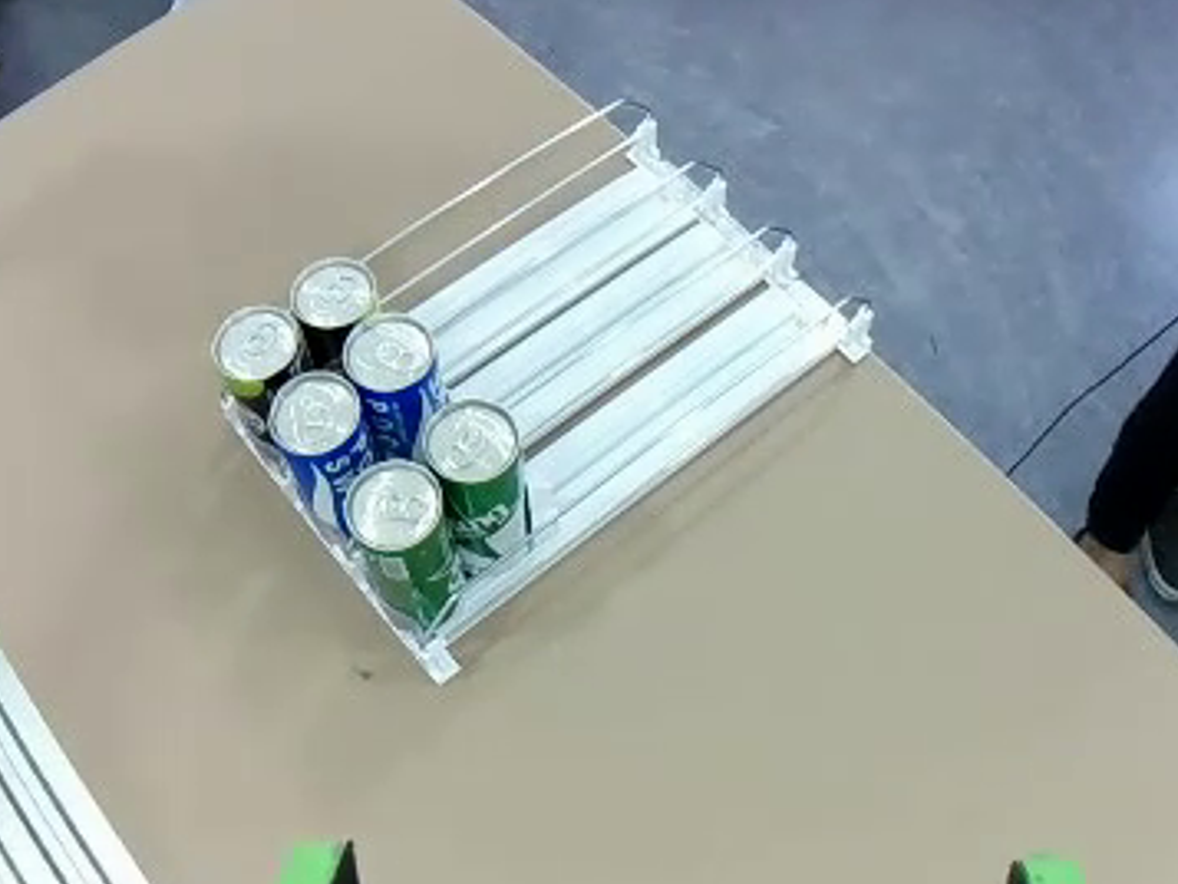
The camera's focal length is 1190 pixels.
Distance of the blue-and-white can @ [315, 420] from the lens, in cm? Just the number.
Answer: 62.2
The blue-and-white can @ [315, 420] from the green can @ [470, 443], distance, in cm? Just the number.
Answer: 8.7
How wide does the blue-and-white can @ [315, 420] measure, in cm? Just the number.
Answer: 4.5
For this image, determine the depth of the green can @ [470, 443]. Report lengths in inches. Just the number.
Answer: 24.5
